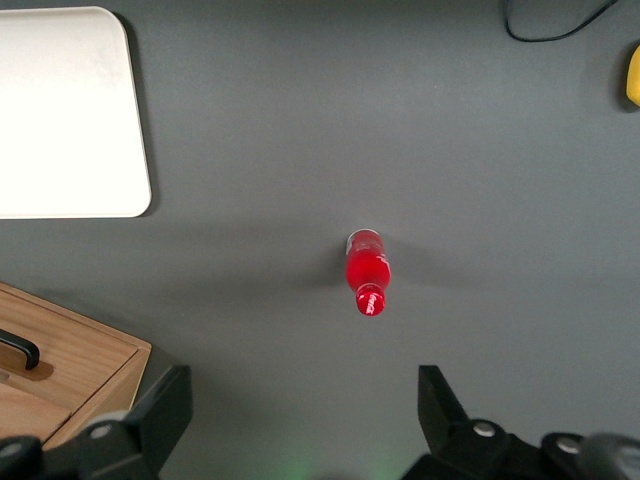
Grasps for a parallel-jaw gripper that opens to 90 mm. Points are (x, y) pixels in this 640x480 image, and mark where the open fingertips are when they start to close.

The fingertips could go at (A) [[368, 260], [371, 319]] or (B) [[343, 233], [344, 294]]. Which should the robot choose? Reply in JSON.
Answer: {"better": "A", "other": "slips"}

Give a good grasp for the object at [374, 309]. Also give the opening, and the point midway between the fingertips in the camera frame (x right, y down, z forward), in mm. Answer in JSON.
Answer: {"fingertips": [[345, 293], [393, 287]], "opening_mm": 50, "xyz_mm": [47, 53, 403]}

